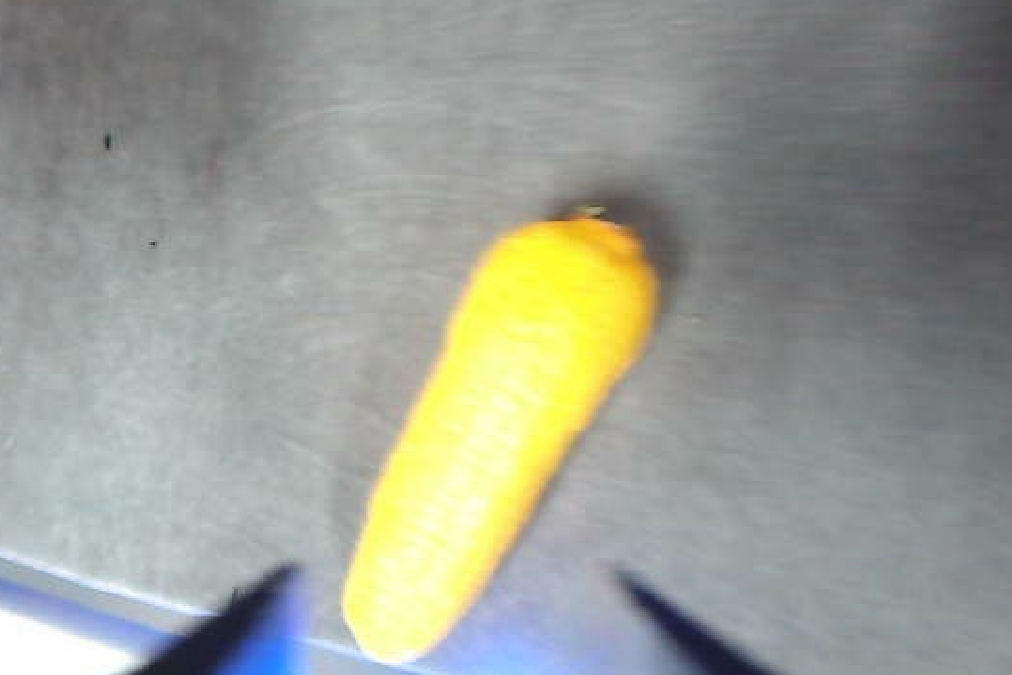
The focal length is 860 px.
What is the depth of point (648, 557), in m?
0.238
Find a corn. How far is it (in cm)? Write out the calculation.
Pixel: (506, 436)
Endpoints: (348, 626), (615, 223)
Apparent size = sqrt((615 - 348)^2 + (626 - 223)^2) = 483 px
Real size ≈ 13.4 cm
Distance = focal length * real size / apparent size = 860 * 13.4 / 483 = 23.9 cm
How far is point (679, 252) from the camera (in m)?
0.228
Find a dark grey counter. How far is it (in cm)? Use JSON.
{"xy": [85, 303], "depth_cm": 30.5}
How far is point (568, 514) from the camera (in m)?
0.246
